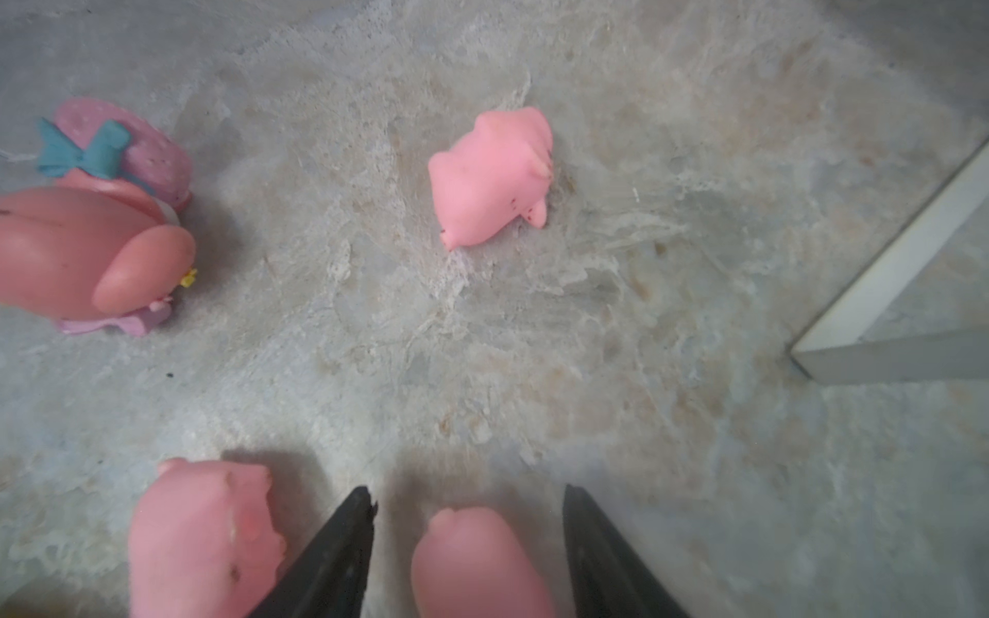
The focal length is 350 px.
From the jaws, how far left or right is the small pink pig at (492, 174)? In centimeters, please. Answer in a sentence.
Measured left/right from the fingertips, the small pink pig at (492, 174) sits 0.5 centimetres right.
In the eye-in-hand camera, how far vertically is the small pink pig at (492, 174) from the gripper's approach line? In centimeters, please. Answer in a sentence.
Seen from the wrist camera, the small pink pig at (492, 174) sits off the gripper axis vertically, at 7.5 centimetres up.
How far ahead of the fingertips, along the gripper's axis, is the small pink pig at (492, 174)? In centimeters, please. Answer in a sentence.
The approach depth from the fingertips to the small pink pig at (492, 174) is about 4.7 centimetres.
